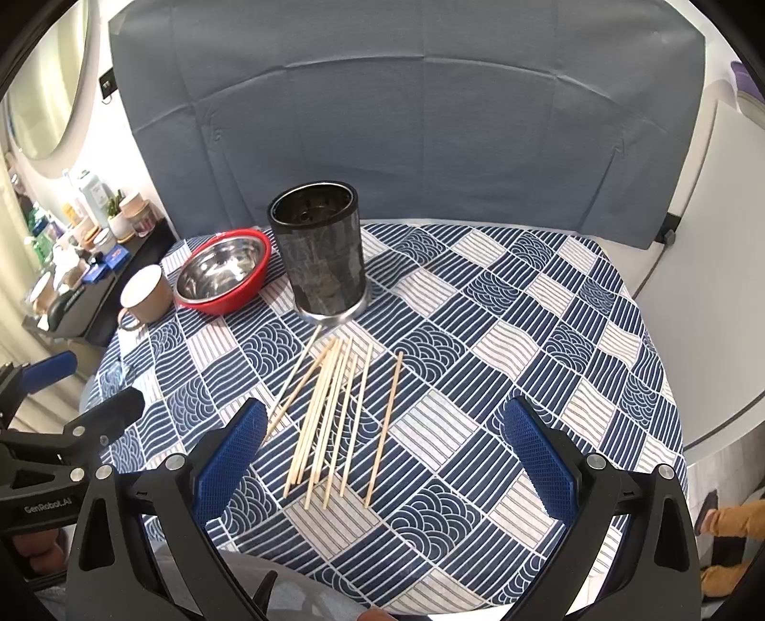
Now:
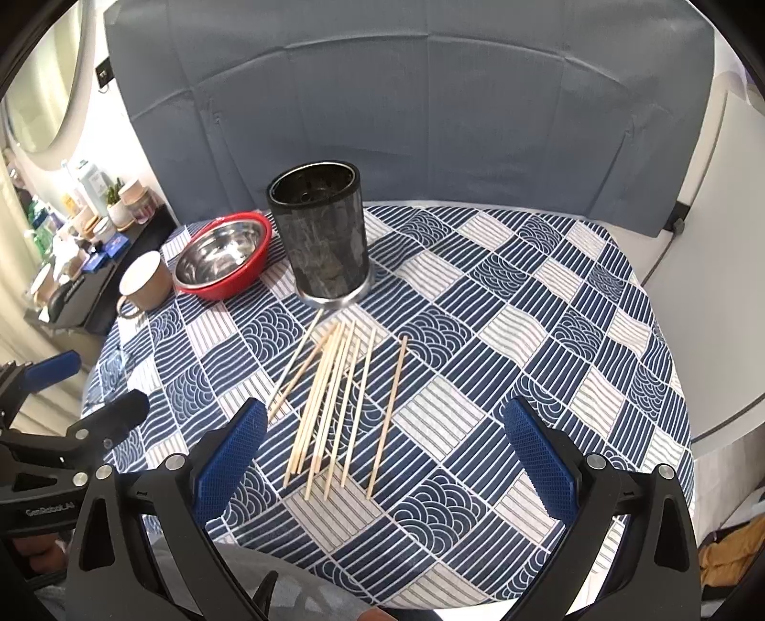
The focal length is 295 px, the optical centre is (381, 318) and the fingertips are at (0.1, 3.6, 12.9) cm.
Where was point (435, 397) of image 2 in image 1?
[430, 410]
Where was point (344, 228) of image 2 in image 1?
[342, 247]
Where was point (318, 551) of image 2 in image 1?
[318, 559]
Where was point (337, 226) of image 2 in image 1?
[335, 246]
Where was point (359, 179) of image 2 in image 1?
[357, 199]
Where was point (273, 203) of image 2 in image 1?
[274, 222]
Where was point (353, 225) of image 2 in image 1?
[351, 245]
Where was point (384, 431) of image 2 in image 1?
[381, 443]
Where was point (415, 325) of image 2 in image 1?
[410, 341]
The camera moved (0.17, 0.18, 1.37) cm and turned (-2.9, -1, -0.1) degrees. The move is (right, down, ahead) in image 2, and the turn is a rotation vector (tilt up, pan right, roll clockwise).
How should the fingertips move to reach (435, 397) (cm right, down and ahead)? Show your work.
In image 1: (430, 410)
Lens distortion: small
Without the rotation = (430, 410) rotated by (2.9, 1, 0.1) degrees = (434, 394)
Shift in y = 394 - 397 = -3 px, too small to triangulate
Estimated depth ≈ 31.3 cm
Right of the camera ≈ 6.0 cm
Down from the camera ≈ 8.7 cm
From the fingertips = (right, down, depth) - fingertips = (6.0, 8.7, 31.3) - (0.1, 3.6, 12.9) = (5.9, 5.1, 18.4) cm
Would the fingertips close on that exact spot? no
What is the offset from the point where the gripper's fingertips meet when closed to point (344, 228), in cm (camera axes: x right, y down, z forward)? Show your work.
In image 1: (342, 247)
Lens distortion: small
Without the rotation = (342, 247) rotated by (2.9, 1, 0.1) degrees = (347, 231)
Shift in x = 347 - 344 = 3 px, too small to triangulate
Estimated depth ≈ 30.6 cm
Right of the camera ≈ -4.0 cm
Down from the camera ≈ -9.8 cm
From the fingertips = (right, down, depth) - fingertips = (-4.0, -9.8, 30.6) - (0.1, 3.6, 12.9) = (-4.1, -13.4, 17.7) cm
Would the fingertips close on that exact spot? no
